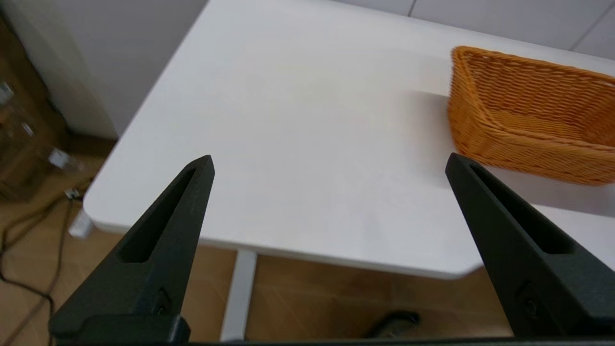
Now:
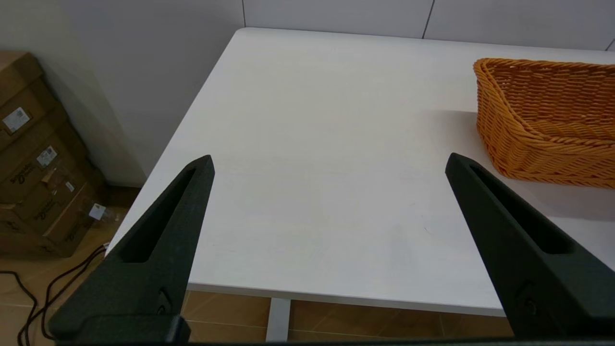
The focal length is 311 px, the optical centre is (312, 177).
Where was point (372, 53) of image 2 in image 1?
[357, 25]
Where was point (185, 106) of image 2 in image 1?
[161, 56]
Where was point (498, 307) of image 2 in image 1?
[442, 270]
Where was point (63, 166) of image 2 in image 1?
[20, 106]
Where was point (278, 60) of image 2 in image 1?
[264, 21]
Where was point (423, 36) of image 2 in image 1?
[409, 14]
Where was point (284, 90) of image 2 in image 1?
[268, 54]
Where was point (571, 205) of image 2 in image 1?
[515, 190]
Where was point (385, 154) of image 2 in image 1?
[360, 128]
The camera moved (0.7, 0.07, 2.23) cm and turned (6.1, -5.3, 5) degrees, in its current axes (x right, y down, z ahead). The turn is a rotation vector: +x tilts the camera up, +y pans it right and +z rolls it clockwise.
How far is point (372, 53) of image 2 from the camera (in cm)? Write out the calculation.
In image 1: (357, 25)
Lens distortion: small
Without the rotation = (357, 25) rotated by (-6.1, 5.3, -5) degrees = (372, 58)
Parallax in y = 58 − 53 = 5 px, too small to triangulate
Estimated depth ≈ 62.5 cm
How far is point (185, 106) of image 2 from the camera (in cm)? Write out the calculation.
In image 1: (161, 56)
Lens distortion: small
Without the rotation = (161, 56) rotated by (-6.1, 5.3, -5) degrees = (191, 108)
Parallax in x = 191 − 185 = 6 px, too small to triangulate
Estimated depth ≈ 85.1 cm
